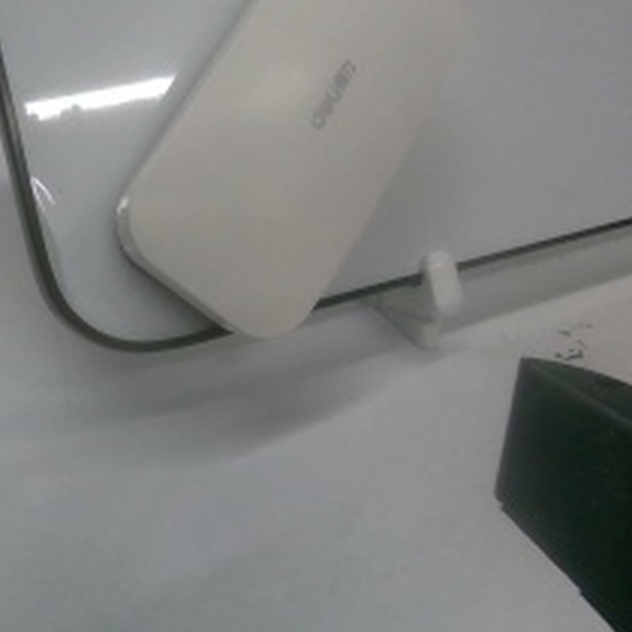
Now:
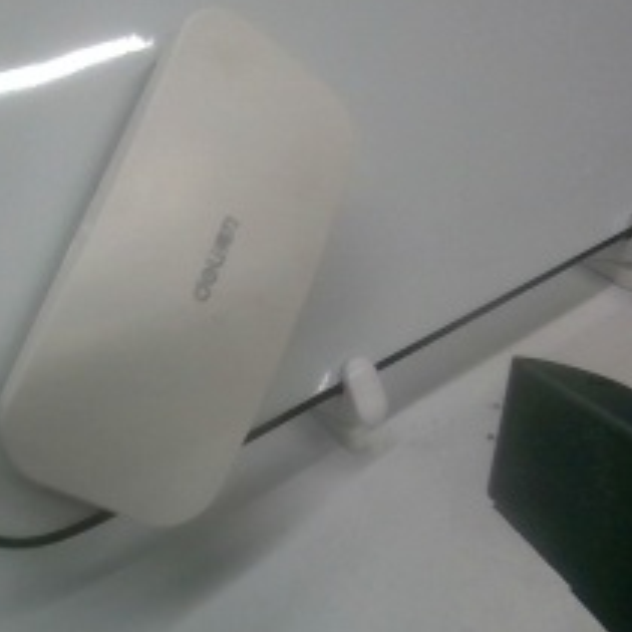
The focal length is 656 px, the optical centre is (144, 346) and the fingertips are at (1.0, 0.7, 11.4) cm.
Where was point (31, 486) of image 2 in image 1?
[139, 282]
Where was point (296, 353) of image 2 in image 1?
[381, 234]
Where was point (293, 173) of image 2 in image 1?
[405, 46]
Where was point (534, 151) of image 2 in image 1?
[626, 99]
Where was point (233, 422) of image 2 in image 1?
[328, 249]
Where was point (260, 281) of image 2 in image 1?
[368, 124]
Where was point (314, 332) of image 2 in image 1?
[400, 219]
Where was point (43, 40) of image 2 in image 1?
out of view
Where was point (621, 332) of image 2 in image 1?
out of view
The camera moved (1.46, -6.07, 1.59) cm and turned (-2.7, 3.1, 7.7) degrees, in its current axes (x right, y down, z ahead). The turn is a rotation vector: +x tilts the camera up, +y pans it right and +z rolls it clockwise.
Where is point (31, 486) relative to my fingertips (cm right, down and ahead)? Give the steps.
In image 1: (139, 282)
Lens distortion: small
With the camera's turn undone = (139, 282) rotated by (2.7, -3.1, -7.7) degrees = (93, 254)
Disparity in y = 254 - 486 = -232 px
Pixels from centre = 254 - 346 = -92 px
Depth = (focal length * move down - pixels from centre * move ahead) / disparity = (656 * (-6.07) - (-92) * 1.59) / (-232) = (-3981.92 - (-146.28)) / (-232) = -3835.64 / (-232) = 16.5 cm
Right of the camera = (x - centre x) * depth / focal length = (31 - 144) * 16.5 / 656 = -2.8 cm
Down from the camera = (y - centre y) * depth / focal length = (486 - 346) * 16.5 / 656 = 3.5 cm
From the fingertips = (right, down, depth) - fingertips = (-2.8, 3.5, 16.5) - (1.0, 0.7, 11.4) = (-3.8, 2.8, 5.1) cm
Between the fingers? no
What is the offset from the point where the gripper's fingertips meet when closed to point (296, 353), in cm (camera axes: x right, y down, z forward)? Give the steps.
In image 1: (381, 234)
Lens distortion: small
With the camera's turn undone = (381, 234) rotated by (2.7, -3.1, -7.7) degrees = (325, 176)
Disparity in y = 176 - 353 = -177 px
Pixels from centre = 176 - 346 = -170 px
Depth = (focal length * move down - pixels from centre * move ahead) / disparity = (656 * (-6.07) - (-170) * 1.59) / (-177) = (-3981.92 - (-270.3)) / (-177) = -3711.62 / (-177) = 21.0 cm
Right of the camera = (x - centre x) * depth / focal length = (296 - 144) * 21.0 / 656 = 4.9 cm
Down from the camera = (y - centre y) * depth / focal length = (353 - 346) * 21.0 / 656 = 0.2 cm
From the fingertips = (right, down, depth) - fingertips = (4.9, 0.2, 21.0) - (1.0, 0.7, 11.4) = (3.9, -0.5, 9.6) cm
Between the fingers? no
